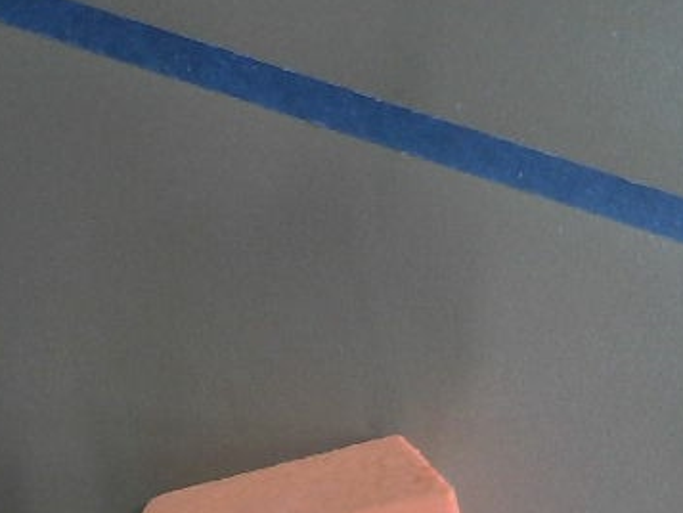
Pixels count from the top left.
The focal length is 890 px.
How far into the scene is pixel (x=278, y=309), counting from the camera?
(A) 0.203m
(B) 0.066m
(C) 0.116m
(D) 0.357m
A
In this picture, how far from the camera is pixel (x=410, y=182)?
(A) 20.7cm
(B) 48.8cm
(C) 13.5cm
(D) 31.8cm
A
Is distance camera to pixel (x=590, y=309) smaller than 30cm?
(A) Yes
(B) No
A
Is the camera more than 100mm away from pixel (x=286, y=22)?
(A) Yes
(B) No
A
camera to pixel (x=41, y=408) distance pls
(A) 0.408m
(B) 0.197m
B
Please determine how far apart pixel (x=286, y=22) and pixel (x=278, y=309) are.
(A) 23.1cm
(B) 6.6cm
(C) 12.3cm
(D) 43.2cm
B
